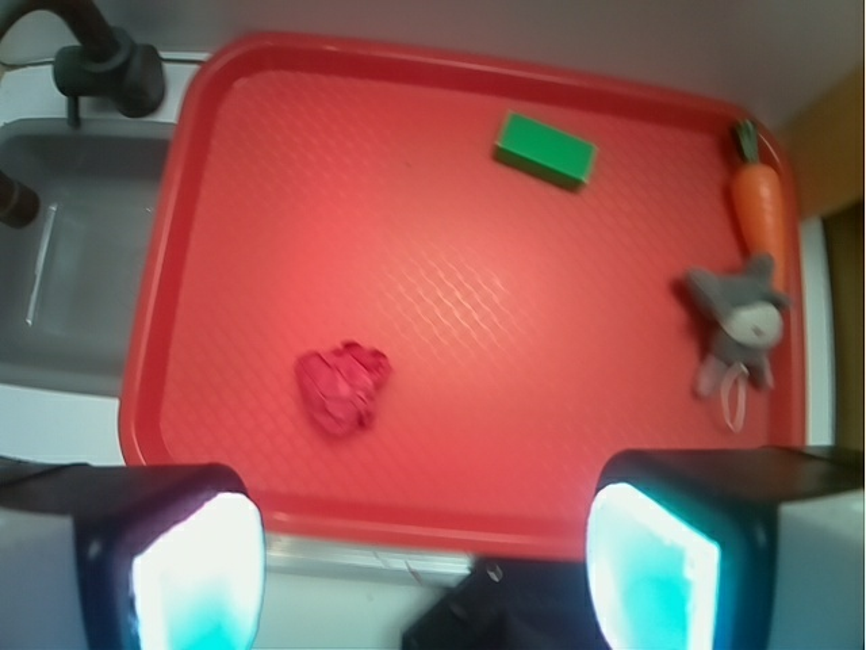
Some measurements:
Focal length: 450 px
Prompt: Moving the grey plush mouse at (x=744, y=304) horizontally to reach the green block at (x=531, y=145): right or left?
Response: left

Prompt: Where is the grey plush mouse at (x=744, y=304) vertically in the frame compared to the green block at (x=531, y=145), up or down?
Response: down

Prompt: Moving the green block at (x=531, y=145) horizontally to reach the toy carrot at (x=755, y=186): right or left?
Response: right

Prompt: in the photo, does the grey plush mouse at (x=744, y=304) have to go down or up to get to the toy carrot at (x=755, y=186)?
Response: up

